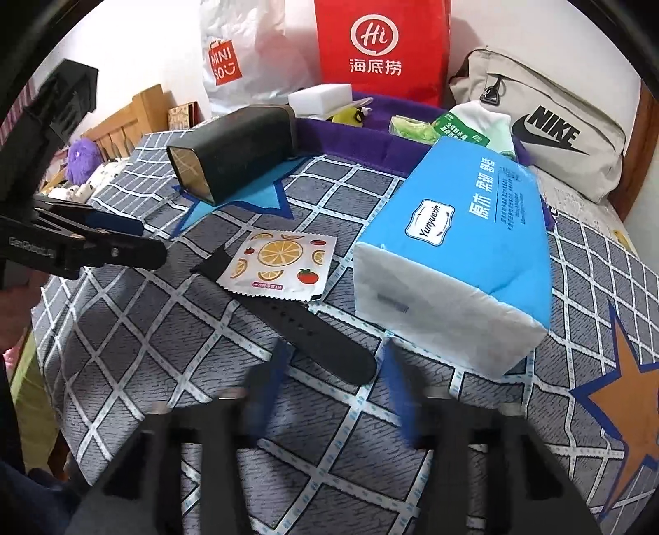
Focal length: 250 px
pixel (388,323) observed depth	12cm
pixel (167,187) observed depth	24cm
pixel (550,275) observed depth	8cm
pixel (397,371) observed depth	9cm
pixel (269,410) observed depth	8cm
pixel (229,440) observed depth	6cm
